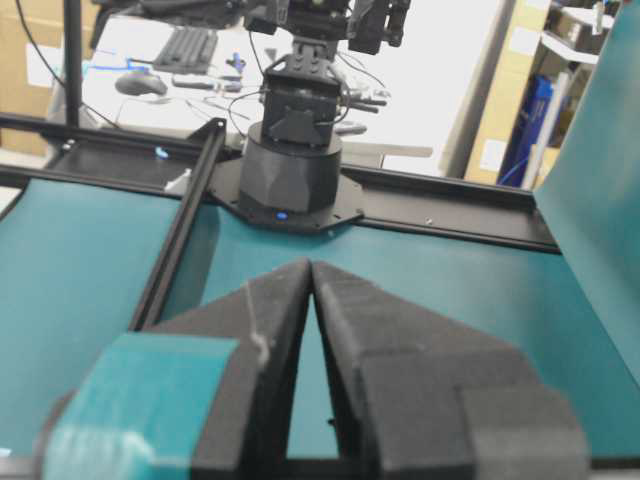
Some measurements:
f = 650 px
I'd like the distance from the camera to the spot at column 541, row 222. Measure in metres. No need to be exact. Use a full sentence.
The camera is separated from the spot at column 541, row 222 by 0.94 metres.
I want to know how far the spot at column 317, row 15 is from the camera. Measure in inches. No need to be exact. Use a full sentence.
Along the camera's viewing axis, the spot at column 317, row 15 is 29 inches out.
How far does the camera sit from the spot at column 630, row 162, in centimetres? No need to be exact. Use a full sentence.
Looking through the camera, the spot at column 630, row 162 is about 75 centimetres away.
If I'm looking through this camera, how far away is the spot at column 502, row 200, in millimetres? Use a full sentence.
From the lens, the spot at column 502, row 200 is about 983 millimetres away.
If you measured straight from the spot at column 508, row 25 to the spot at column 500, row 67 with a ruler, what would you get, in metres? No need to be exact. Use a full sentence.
In the real scene, the spot at column 508, row 25 and the spot at column 500, row 67 are separated by 0.18 metres, point to point.
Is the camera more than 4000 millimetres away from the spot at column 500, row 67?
no
